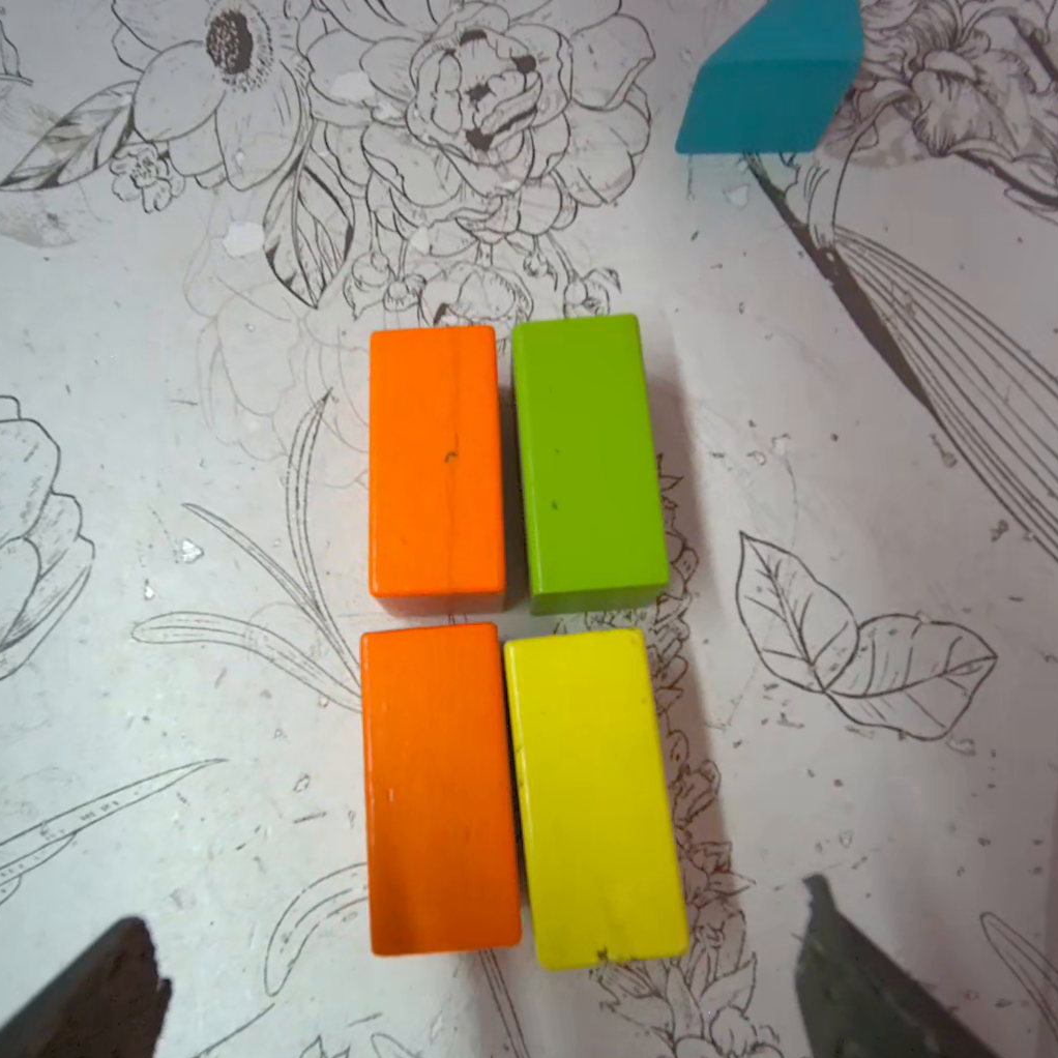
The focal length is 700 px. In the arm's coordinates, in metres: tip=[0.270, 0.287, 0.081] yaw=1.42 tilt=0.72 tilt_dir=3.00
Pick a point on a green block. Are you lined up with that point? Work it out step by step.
Green block: pixel (583, 457)
Where the gripper would land if lowered straight down: (478, 896)
Error right in the image ≈ 0.022 m
Error up in the image ≈ 0.085 m
Image right, in the arm's axes = (cos(yaw), sin(yaw)) = (cos(1.42), sin(1.42)) = (0.150, 0.989)
Image up, in the arm's axes = (-sin(yaw), cos(yaw)) = (-0.989, 0.150)
Move = error right · image right + error up · image up = 0.022 · (0.150, 0.989) + 0.085 · (-0.989, 0.150) = (-0.081, 0.035) m
Target = tip + move = (0.270, 0.287) + (-0.081, 0.035) = (0.189, 0.322) m
Length of the move = √((-0.081)² + 0.035²) = 0.088 m
Lined up (within 0.02 m)? 0.088 ≥ 0.02, so no
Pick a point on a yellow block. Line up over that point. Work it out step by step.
Yellow block: pixel (592, 800)
Where the gripper would land if lowered straight down: (478, 896)
Error right in the image ≈ 0.023 m
Error up in the image ≈ 0.018 m
Image right, in the arm's axes = (cos(yaw), sin(yaw)) = (cos(1.42), sin(1.42)) = (0.150, 0.989)
Image up, in the arm's axes = (-sin(yaw), cos(yaw)) = (-0.989, 0.150)
Move = error right · image right + error up · image up = 0.023 · (0.150, 0.989) + 0.018 · (-0.989, 0.150) = (-0.014, 0.025) m
Target = tip + move = (0.270, 0.287) + (-0.014, 0.025) = (0.256, 0.312) m
Length of the move = √((-0.014)² + 0.025²) = 0.029 m
Lined up before moving (within 0.02 m)? 0.029 ≥ 0.02, so no
